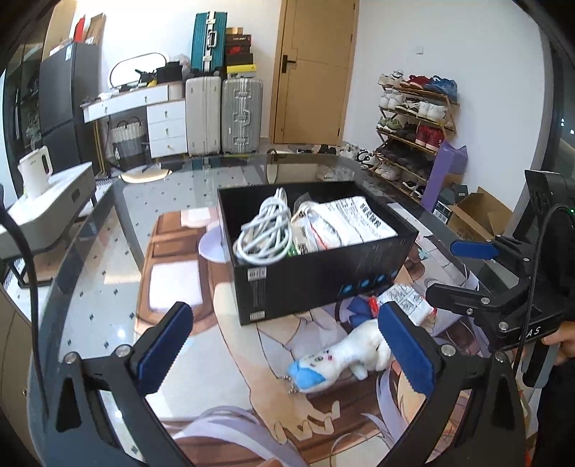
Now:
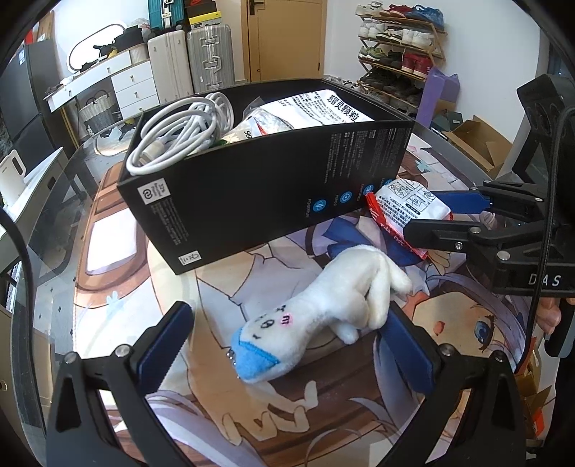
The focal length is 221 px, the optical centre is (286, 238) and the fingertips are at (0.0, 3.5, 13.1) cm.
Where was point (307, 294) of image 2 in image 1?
[341, 344]
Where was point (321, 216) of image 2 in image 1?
[346, 295]
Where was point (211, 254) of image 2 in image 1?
[271, 314]
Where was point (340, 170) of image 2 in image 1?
[365, 268]
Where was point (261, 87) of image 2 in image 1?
[311, 185]
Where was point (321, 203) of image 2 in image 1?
[348, 287]
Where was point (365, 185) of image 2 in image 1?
[379, 275]
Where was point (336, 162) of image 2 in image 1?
[364, 263]
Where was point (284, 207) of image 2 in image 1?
[326, 289]
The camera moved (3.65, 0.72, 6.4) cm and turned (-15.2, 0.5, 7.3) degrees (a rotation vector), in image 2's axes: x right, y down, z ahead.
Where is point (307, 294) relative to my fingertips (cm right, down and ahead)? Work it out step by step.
Match in image 1: (341, 344)
Lens distortion: too large to triangulate
Depth ≈ 9.5 cm
Right of the camera = (x − centre x) × depth ÷ focal length = (307 − 286) × 9.5 ÷ 221 = 0.9 cm
Down from the camera = (y − centre y) × depth ÷ focal length = (294 − 238) × 9.5 ÷ 221 = 2.4 cm
From the fingertips = (right, down, depth) − fingertips = (0.9, 2.4, 9.5) − (0.0, 3.5, 13.1) = (0.9, -1.1, -3.6) cm
Between the fingers? no
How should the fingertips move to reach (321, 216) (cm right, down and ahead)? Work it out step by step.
Match in image 1: (346, 295)
Lens distortion: too large to triangulate
Depth ≈ 15.1 cm
Right of the camera = (x − centre x) × depth ÷ focal length = (321 − 286) × 15.1 ÷ 221 = 2.4 cm
Down from the camera = (y − centre y) × depth ÷ focal length = (216 − 238) × 15.1 ÷ 221 = -1.5 cm
From the fingertips = (right, down, depth) − fingertips = (2.4, -1.5, 15.1) − (0.0, 3.5, 13.1) = (2.4, -5.0, 2.0) cm
Between the fingers? no
